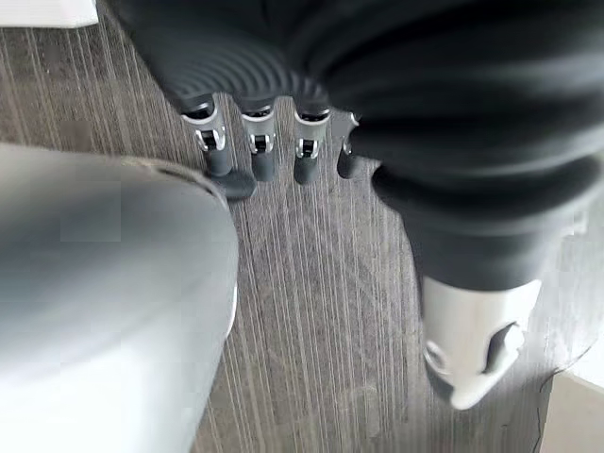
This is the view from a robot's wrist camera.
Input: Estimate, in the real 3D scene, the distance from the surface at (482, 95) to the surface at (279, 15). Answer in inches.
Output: 1.7 inches.
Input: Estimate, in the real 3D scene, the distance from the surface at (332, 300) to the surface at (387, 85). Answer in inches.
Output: 29.3 inches.
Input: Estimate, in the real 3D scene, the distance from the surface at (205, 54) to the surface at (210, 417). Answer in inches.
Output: 31.4 inches.
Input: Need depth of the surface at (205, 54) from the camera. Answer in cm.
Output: 8.4 centimeters.
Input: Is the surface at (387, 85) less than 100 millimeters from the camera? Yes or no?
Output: Yes.
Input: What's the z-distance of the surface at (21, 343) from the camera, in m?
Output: 0.113 meters.
